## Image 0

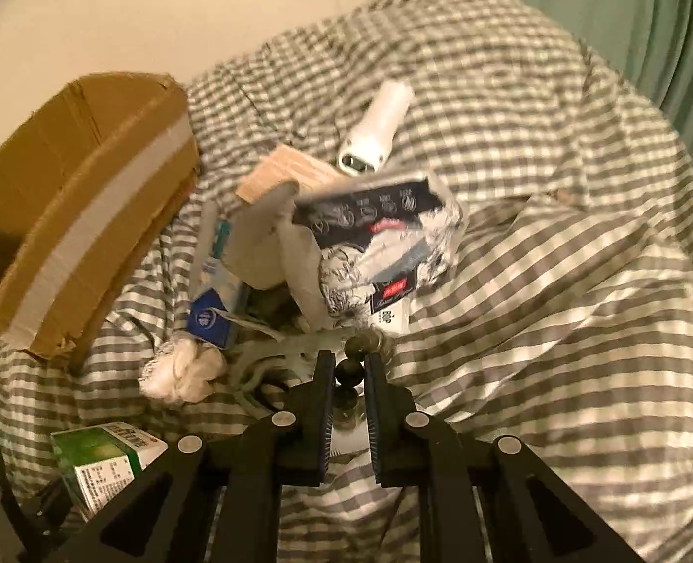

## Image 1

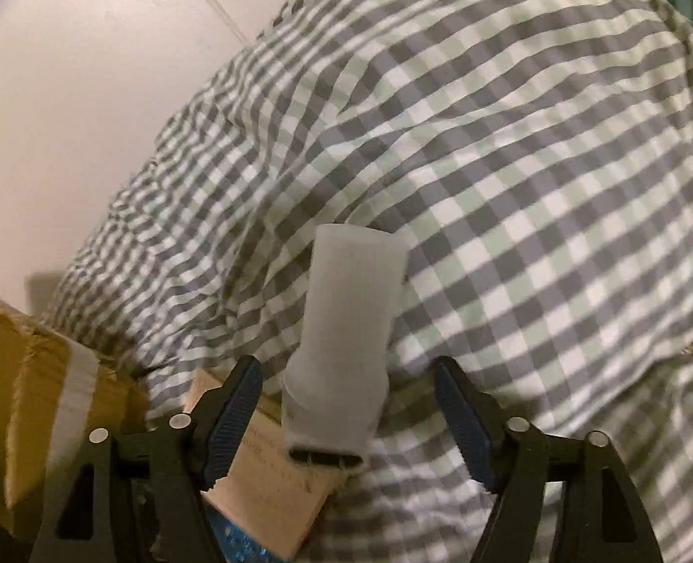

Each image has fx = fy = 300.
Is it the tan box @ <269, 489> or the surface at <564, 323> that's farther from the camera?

the tan box @ <269, 489>

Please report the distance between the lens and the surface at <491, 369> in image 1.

99 millimetres

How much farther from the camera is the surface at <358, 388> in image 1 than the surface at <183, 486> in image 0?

58 millimetres

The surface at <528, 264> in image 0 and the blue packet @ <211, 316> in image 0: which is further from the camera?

the blue packet @ <211, 316> in image 0

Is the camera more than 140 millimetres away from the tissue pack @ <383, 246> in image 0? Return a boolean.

true

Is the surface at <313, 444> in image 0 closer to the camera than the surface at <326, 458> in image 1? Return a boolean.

true

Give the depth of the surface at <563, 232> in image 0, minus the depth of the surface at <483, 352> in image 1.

58 millimetres

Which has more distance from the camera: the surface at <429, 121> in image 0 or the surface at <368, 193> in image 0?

the surface at <429, 121> in image 0

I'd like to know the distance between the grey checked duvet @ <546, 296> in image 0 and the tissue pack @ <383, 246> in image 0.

111 millimetres

